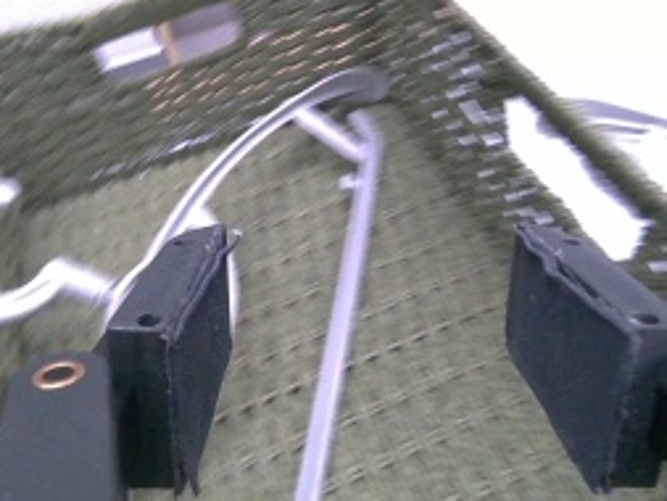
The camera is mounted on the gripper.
Question: Figure out the depth difference between the spot at (657, 43) and the closer spot at (341, 204)
(in inches)
Answer: 2.9 inches.

Question: So how much further back is the spot at (80, 175) than the spot at (494, 167), then (inches)?
Answer: 3.2 inches.

Question: The spot at (647, 417) is how far from the camera (inches)?
Answer: 2.9 inches.

Question: Say whether the spot at (280, 133) is located less than 8 inches from the camera that shot this. Yes or no?
Answer: No.

Question: Along the viewing direction, how far away is the spot at (272, 309) (inches)?
Answer: 11.6 inches.

Question: Now find how far the spot at (80, 175) is from the spot at (272, 309). (in inches)
Answer: 6.4 inches.

